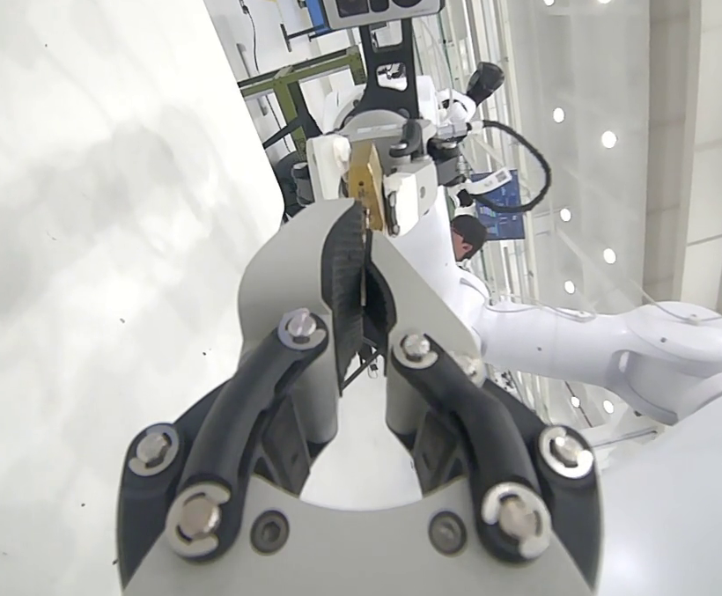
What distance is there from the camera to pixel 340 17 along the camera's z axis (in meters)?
0.202

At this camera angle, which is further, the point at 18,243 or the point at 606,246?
the point at 606,246

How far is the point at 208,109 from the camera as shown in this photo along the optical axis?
45.0cm

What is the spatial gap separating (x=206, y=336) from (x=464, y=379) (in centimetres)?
31.3

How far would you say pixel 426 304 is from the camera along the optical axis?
4.06 inches

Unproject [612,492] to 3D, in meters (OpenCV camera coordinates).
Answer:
(0.204, 0.158, 0.352)

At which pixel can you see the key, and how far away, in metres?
[364,283], 0.121 metres

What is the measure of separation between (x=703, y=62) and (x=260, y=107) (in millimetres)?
3323

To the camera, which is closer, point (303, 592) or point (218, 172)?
point (303, 592)

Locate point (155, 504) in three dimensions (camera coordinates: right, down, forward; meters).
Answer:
(-0.032, 0.032, 0.070)

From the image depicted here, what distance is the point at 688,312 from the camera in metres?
0.484

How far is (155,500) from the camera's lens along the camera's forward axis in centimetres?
7.0

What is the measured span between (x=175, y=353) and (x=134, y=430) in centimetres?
6.7

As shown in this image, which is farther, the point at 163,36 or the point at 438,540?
the point at 163,36

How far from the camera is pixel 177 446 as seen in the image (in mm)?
76

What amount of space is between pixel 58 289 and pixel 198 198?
19.3 centimetres

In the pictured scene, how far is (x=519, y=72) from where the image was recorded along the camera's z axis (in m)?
4.830

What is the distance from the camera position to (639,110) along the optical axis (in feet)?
12.413
